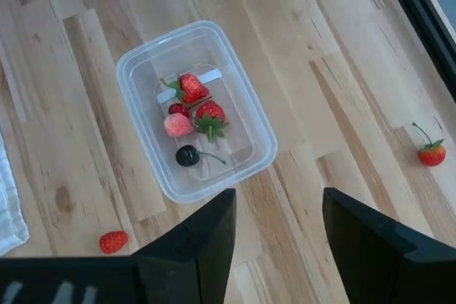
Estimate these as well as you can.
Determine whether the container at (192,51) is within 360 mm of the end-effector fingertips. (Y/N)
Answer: Y.
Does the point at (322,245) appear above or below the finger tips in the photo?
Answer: In the photo, the point at (322,245) is below the finger tips.
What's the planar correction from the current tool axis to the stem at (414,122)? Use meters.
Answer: To line the gripper up with the stem at (414,122) in its own frame, it should move 0.178 m right and 0.025 m down.
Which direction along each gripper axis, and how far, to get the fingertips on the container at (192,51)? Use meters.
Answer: The hand-frame displacement from the fingertips to the container at (192,51) is 0.087 m left, 0.055 m up and 0.248 m forward.
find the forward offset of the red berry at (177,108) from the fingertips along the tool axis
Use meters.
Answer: The red berry at (177,108) is 0.216 m ahead.
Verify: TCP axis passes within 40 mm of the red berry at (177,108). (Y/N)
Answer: N.
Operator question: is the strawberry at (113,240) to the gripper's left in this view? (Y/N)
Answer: Y.
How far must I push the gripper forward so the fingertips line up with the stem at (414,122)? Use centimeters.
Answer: It's 22.4 cm.
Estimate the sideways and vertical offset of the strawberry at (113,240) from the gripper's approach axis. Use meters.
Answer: Aligning the claw with the strawberry at (113,240) in the end effector's frame takes 0.167 m left and 0.136 m down.
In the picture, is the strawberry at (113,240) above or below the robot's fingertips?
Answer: In the picture, the strawberry at (113,240) is below the robot's fingertips.
